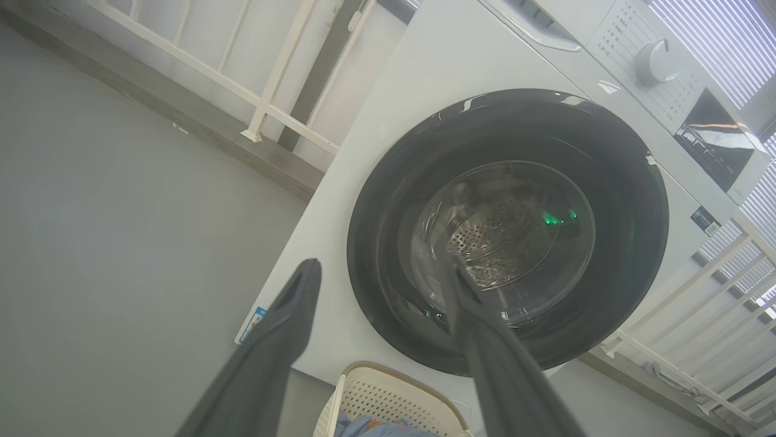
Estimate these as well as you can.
(1) The knob at (x=658, y=60) — how wide is it in reality?
Solution: approximately 58 millimetres
(2) Of the white railing at (x=266, y=102) and the door at (x=625, y=230), which lies nearer to the camera?
Solution: the door
(3) At what distance from the camera does the knob at (x=658, y=60) appear?
Solution: approximately 362 millimetres
